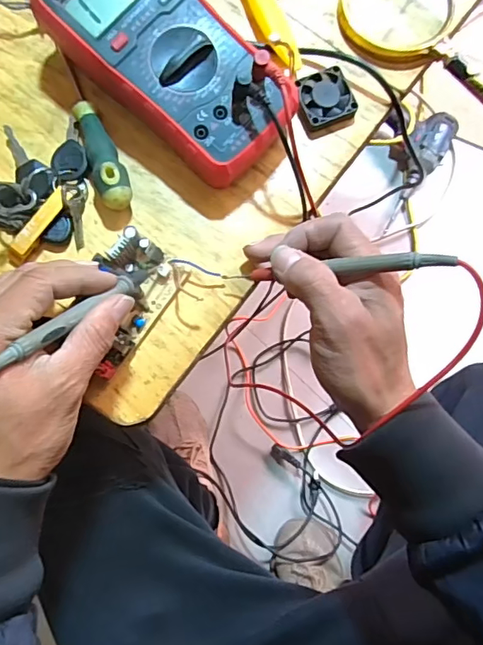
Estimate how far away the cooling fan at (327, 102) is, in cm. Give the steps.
Edge pixels: (313, 73), (336, 131)
Actual size ~ 4.8 cm
Size in pixels = sqrt((336 - 313)**2 + (131 - 73)**2) = 62 px
Focal length ~ 500 px
Distance from the camera = focal length * actual size / size in pixels = 500 * 4.8 / 62 = 38.7 cm
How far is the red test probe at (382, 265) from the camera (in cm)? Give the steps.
Edge pixels: (330, 270), (458, 259)
Actual size ~ 8.1 cm
Size in pixels = sqrt((458 - 330)**2 + (270 - 259)**2) = 128 px
Distance from the camera = focal length * actual size / size in pixels = 500 * 8.1 / 128 = 31.6 cm
